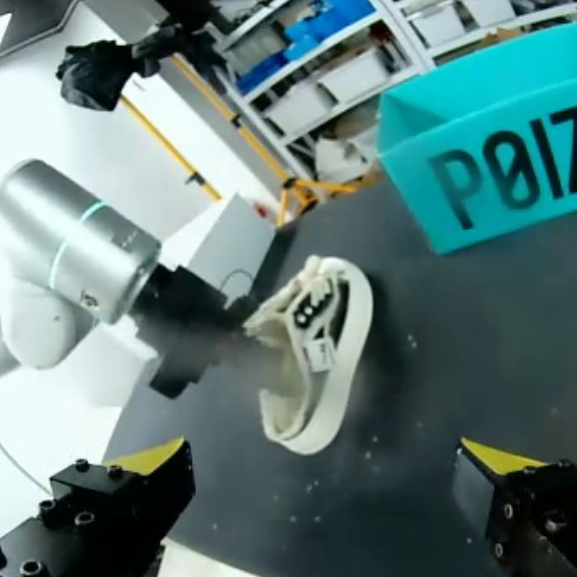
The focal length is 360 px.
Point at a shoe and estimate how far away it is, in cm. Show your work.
Position in the image: (318, 319)
Opposite edges: (249, 335), (356, 366)
Size in pixels = √((356 − 249)² + (366 − 335)²) = 111 px
Actual size ≈ 12.3 cm
Depth = focal length × actual size ÷ size in pixels = 360 × 12.3 ÷ 111 = 39.9 cm
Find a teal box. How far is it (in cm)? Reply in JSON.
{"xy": [569, 117], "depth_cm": 24.9}
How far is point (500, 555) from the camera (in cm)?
6.9
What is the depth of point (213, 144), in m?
2.09
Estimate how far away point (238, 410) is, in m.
0.49
